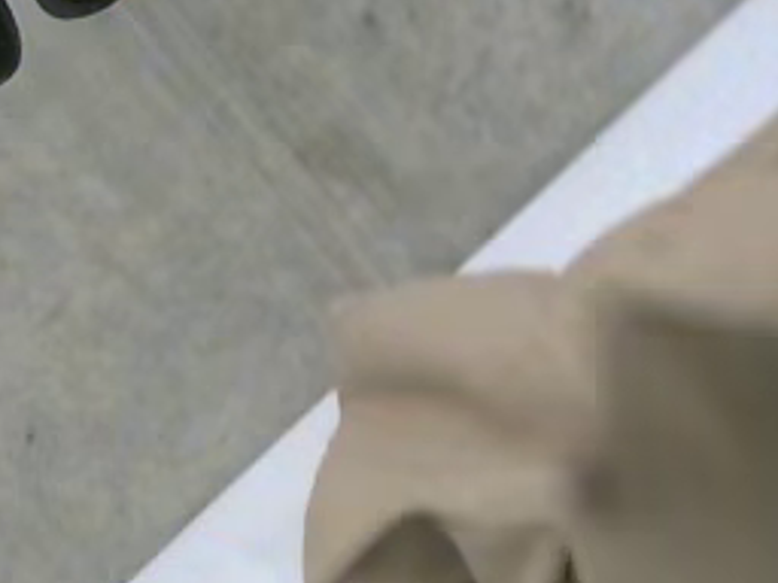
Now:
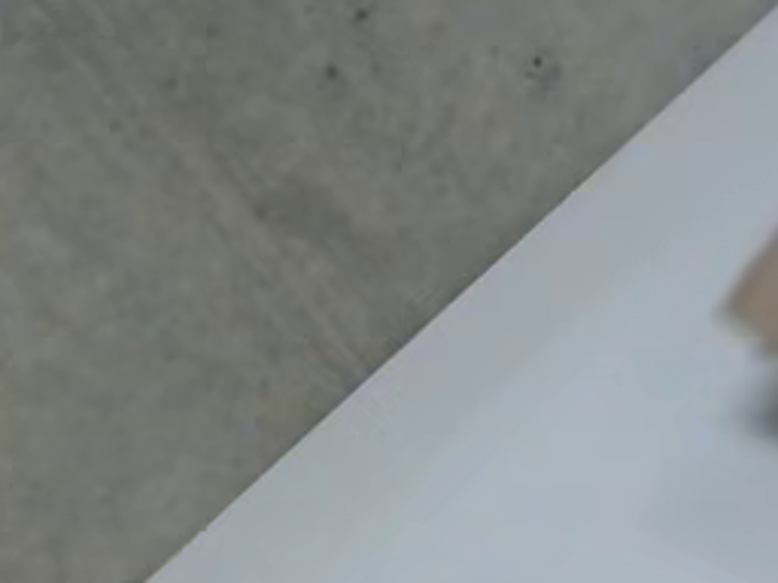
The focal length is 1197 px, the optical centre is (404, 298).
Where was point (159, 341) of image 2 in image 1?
[209, 283]
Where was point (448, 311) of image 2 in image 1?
[484, 250]
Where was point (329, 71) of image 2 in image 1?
[367, 18]
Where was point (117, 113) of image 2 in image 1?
[164, 64]
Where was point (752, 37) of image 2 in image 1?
out of view
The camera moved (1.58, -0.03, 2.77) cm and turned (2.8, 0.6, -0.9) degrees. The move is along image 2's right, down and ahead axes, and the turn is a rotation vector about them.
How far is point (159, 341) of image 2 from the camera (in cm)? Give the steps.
Same point in image 1: (209, 283)
Lens distortion: small
Corrected for the turn = (209, 283) rotated by (-2.8, -0.6, 0.9) degrees = (196, 338)
Parallax in x = 196 − 159 = 37 px
Pixels from centre = 196 − 404 = -208 px
Depth = (focal length × move right − pixels from centre × move ahead) ÷ parallax = (1197 × 1.58 − (-208) × 2.77) ÷ 37 = (1891.26 − (-576.16)) ÷ 37 = 2467.42 ÷ 37 = 66.7 cm
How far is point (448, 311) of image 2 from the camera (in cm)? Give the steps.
Same point in image 1: (484, 250)
Lens distortion: small
Corrected for the turn = (484, 250) rotated by (-2.8, -0.6, 0.9) degrees = (472, 310)
Parallax in x = 472 − 448 = 24 px
Pixels from centre = 472 − 404 = 68 px
Depth = (focal length × move right − pixels from centre × move ahead) ÷ parallax = (1197 × 1.58 − 68 × 2.77) ÷ 24 = (1891.26 − 188.36) ÷ 24 = 1702.9 ÷ 24 = 71.0 cm
